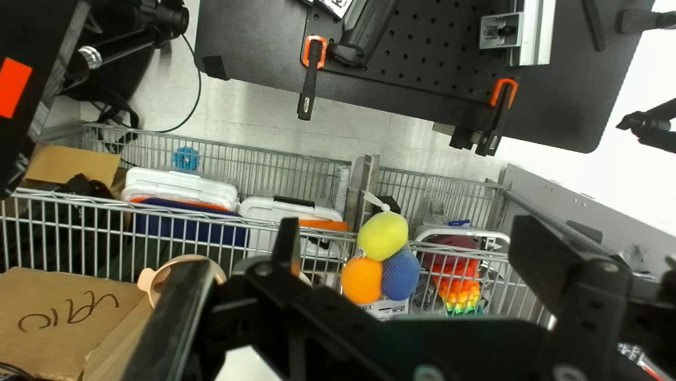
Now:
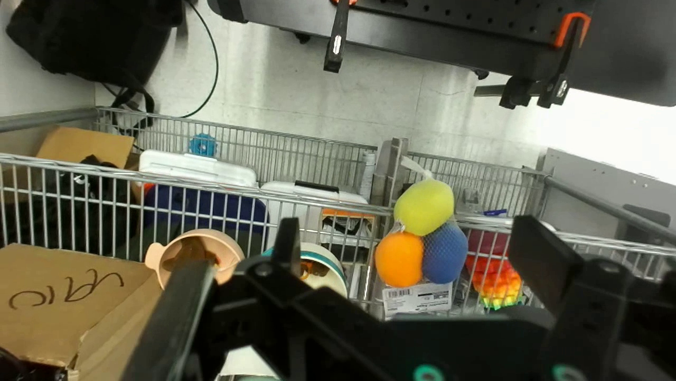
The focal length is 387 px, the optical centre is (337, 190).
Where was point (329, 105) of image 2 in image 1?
[307, 121]
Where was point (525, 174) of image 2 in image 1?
[487, 187]
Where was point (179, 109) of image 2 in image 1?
[163, 124]
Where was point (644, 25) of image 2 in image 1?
[562, 88]
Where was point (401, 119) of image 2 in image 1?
[374, 135]
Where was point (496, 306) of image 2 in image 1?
[457, 310]
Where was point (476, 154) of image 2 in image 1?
[444, 167]
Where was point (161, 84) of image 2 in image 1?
[145, 100]
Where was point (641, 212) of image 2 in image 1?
[580, 229]
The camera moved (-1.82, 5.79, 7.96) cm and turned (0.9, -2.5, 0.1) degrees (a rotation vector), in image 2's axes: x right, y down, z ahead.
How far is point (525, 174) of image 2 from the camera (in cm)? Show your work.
Match in image 1: (487, 187)
Lens distortion: small
Without the rotation = (487, 187) rotated by (-0.9, 2.5, -0.1) degrees = (507, 193)
Disparity in y = 193 − 174 = 19 px
Pixels from centre = 193 − 190 = 3 px
Depth = (focal length × move down − pixels from centre × move ahead) / disparity = (387 × 5.79 − 3 × 7.96) / 19 = (2240.73 − 23.88) / 19 = 2216.85 / 19 = 116.7 cm
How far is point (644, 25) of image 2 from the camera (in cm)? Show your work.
Match in image 1: (562, 88)
Lens distortion: small
Without the rotation = (562, 88) rotated by (-0.9, 2.5, -0.1) degrees = (584, 91)
Disparity in y = 91 − 25 = 66 px
Pixels from centre = 91 − 190 = -99 px
Depth = (focal length × move down − pixels from centre × move ahead) / disparity = (387 × 5.79 − (-99) × 7.96) / 66 = (2240.73 − (-788.04)) / 66 = 3028.77 / 66 = 45.9 cm
